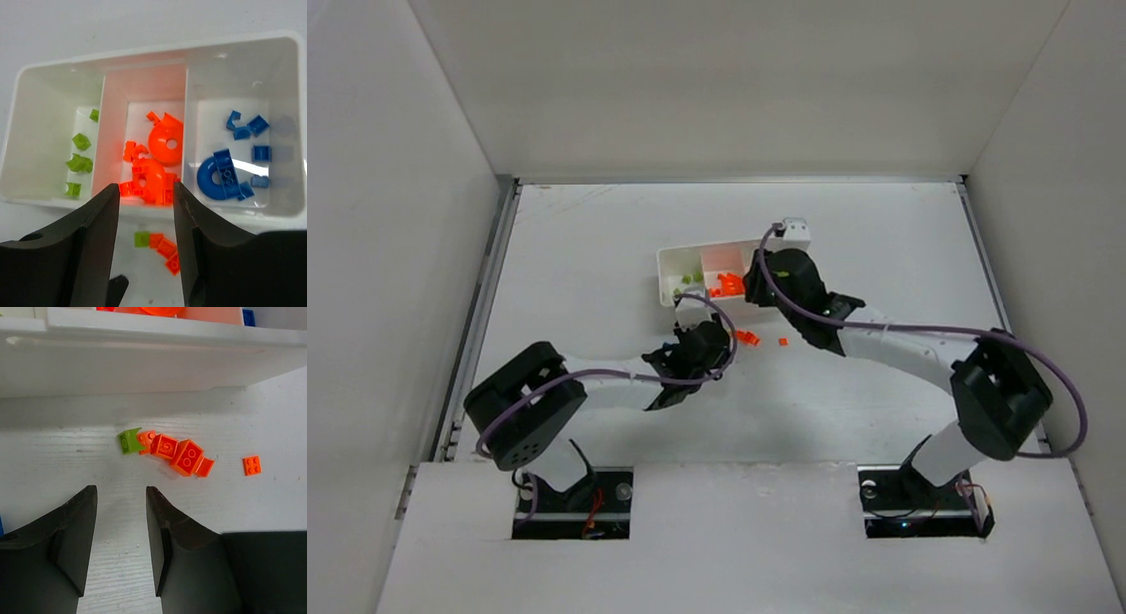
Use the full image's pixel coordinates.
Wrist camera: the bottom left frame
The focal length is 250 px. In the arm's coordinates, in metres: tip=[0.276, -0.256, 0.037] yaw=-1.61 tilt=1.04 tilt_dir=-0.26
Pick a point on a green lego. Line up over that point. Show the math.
Green lego: at (129, 441)
Going straight down, the gripper lands at: (111, 491)
Gap right in the image ≈ 0.010 m
Gap up in the image ≈ 0.034 m
Image right, in the arm's axes = (cos(yaw), sin(yaw)) = (cos(-1.61), sin(-1.61)) = (-0.039, -0.999)
Image up, in the arm's axes = (-sin(yaw), cos(yaw)) = (0.999, -0.039)
Move = gap right · image right + gap up · image up = 0.010 · (-0.039, -0.999) + 0.034 · (0.999, -0.039) = (0.034, -0.011) m
Goal = tip + move = (0.276, -0.256) + (0.034, -0.011) = (0.310, -0.267) m
Length of the move = √(0.034² + (-0.011)²) = 0.036 m
Lined up before moving (within 0.02 m)? 0.036 ≥ 0.02, so no
